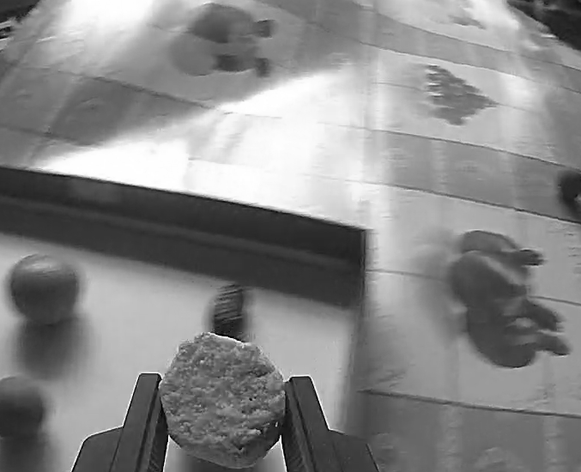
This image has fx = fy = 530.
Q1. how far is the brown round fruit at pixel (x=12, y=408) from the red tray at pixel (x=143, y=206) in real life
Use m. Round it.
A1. 0.12 m.

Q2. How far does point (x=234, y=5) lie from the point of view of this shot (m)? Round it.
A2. 0.42 m.

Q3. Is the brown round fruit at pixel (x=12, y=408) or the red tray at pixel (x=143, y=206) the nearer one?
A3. The brown round fruit.

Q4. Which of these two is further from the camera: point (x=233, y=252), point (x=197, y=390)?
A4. Point (x=233, y=252).

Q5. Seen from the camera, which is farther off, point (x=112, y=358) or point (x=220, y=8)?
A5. Point (x=220, y=8).

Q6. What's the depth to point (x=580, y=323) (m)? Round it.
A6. 0.25 m.

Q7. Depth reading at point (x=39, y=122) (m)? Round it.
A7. 0.32 m.

